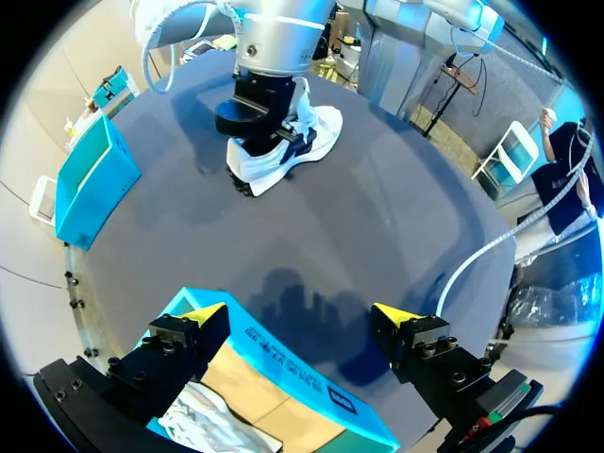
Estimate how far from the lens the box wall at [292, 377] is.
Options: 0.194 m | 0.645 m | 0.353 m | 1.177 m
0.194 m

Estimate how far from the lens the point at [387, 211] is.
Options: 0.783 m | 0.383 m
0.383 m

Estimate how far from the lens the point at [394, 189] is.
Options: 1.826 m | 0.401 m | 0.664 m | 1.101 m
0.401 m

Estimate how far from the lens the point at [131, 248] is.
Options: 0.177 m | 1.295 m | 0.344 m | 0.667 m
0.344 m

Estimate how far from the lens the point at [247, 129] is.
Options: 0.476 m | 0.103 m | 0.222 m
0.222 m

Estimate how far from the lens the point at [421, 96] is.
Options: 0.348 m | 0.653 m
0.653 m

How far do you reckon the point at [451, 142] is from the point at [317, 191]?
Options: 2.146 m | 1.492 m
2.146 m

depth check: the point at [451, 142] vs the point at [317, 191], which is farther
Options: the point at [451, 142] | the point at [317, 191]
the point at [451, 142]

